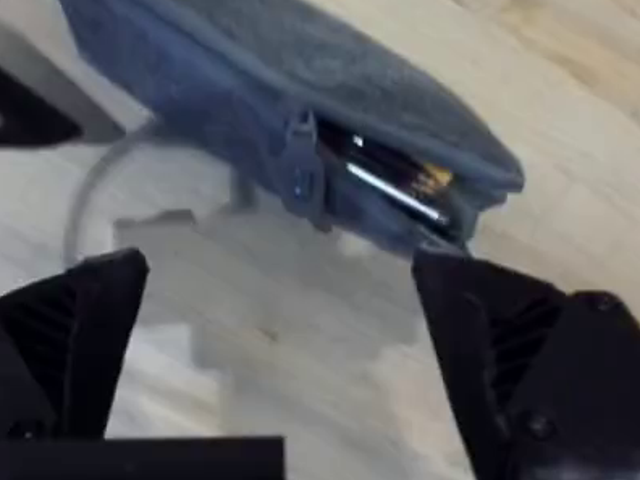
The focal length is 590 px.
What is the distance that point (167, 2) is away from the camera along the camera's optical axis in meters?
0.21

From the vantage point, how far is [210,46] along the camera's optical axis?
0.705ft

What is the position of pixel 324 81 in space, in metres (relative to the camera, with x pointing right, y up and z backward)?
(0.001, 0.062, -0.229)

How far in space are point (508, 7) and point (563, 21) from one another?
33mm

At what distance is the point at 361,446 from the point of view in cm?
35.8

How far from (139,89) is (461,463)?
285 millimetres

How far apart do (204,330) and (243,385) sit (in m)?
0.04

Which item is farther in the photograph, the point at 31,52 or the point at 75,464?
the point at 31,52

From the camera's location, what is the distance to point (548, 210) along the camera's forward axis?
35.1 centimetres

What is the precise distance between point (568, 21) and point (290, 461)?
0.29 metres

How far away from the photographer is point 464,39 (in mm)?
325

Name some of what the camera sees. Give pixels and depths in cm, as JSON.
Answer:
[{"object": "bag", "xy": [254, 54], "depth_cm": 21.8}]

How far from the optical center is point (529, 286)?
15.8 centimetres

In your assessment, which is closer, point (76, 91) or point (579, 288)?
point (76, 91)

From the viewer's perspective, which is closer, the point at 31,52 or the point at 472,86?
the point at 31,52

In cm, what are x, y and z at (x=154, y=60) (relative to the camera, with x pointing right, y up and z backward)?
(-6.8, 7.4, -23.6)

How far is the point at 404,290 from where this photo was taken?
345mm

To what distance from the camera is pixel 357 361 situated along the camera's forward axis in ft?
1.14
